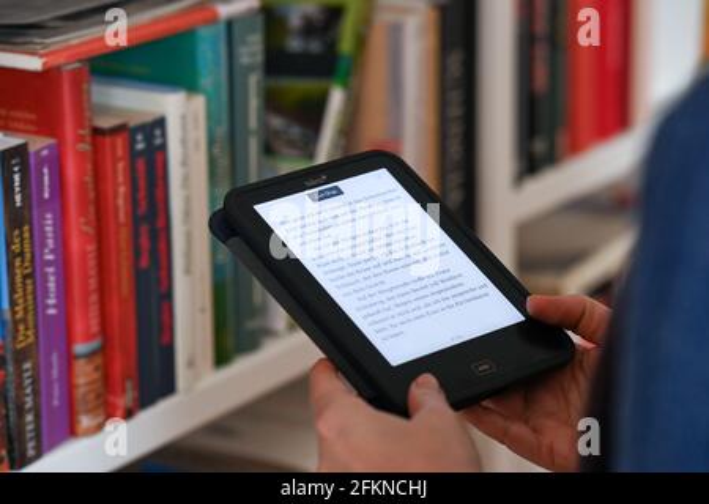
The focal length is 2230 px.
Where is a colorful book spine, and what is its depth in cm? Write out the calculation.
Position in the image: (248, 158)
Opposite edges: (248, 16), (248, 350)
Size in pixels = 350 − 16 = 334 px
Physical size ≈ 22.1 cm
Distance = focal length × physical size ÷ size in pixels = 2230 × 22.1 ÷ 334 = 147.6 cm
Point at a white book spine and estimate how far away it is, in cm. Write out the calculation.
Position in the image: (177, 205)
Opposite edges: (152, 88), (196, 378)
Size in pixels = √((196 − 152)² + (378 − 88)²) = 293 px
Physical size ≈ 18.6 cm
Distance = focal length × physical size ÷ size in pixels = 2230 × 18.6 ÷ 293 = 141.6 cm
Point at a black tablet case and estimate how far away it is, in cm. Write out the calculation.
Position in the image: (289, 303)
Opposite edges: (211, 216), (382, 408)
Size in pixels = √((382 − 211)² + (408 − 216)²) = 257 px
Physical size ≈ 13.8 cm
Distance = focal length × physical size ÷ size in pixels = 2230 × 13.8 ÷ 257 = 119.7 cm
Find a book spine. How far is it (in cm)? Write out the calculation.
Position in the image: (82, 251)
Opposite edges: (76, 65), (89, 433)
Size in pixels = √((89 − 76)² + (433 − 65)²) = 368 px
Physical size ≈ 22.4 cm
Distance = focal length × physical size ÷ size in pixels = 2230 × 22.4 ÷ 368 = 135.7 cm
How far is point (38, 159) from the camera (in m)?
1.31
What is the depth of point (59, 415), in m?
1.36
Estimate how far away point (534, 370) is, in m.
1.24
